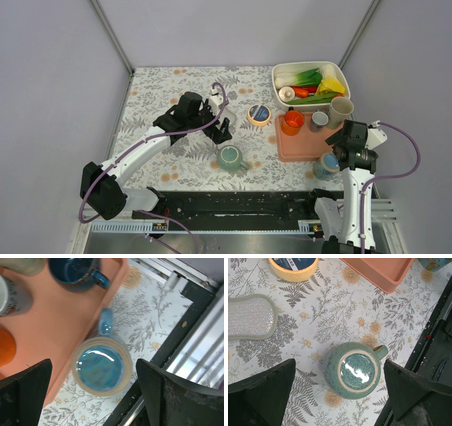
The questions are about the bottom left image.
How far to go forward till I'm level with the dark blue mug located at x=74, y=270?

around 0.210 m

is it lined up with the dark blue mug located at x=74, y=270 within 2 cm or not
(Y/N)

N

